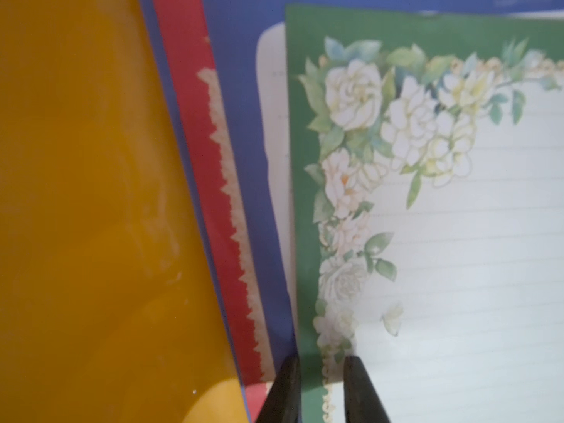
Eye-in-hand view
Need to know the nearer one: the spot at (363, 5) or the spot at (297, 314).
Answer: The spot at (363, 5).
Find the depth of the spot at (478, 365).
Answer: 8.7 centimetres.
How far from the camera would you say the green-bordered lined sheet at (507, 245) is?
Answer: 7.4 centimetres.
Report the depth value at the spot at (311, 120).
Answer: 7.0 centimetres.
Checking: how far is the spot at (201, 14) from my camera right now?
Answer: 6.6 centimetres.
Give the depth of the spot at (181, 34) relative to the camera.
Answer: 6.8 centimetres.
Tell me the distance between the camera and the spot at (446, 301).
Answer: 7.9 centimetres.
